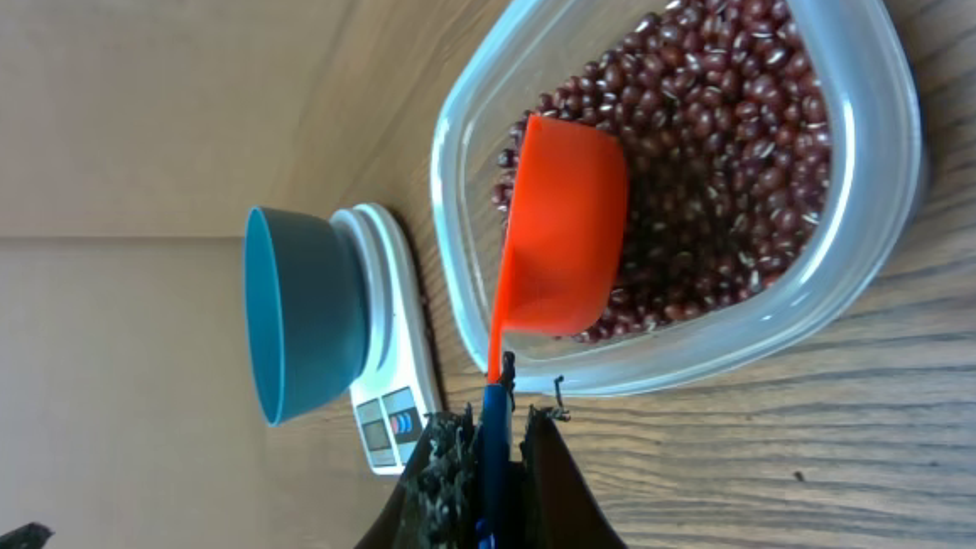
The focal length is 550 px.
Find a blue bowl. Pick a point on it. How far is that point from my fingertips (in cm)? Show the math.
Where the fingertips would meet: at (509, 444), depth ≈ 9.5 cm
Blue bowl: at (306, 311), depth ≈ 36.0 cm
Forward = object depth − fingertip depth = 36.0 − 9.5 = 26.5 cm
Right of the fingertips ≈ -13.4 cm
Down from the fingertips ≈ 1.0 cm
Distance = √(forward² + right² + down²) = √(26.5² + (-13.4)² + 1.0²) = 29.7 cm
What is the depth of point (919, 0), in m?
0.143
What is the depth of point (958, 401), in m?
0.140
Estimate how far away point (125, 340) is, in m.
1.016
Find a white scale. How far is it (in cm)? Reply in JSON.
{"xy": [392, 389], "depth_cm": 41.8}
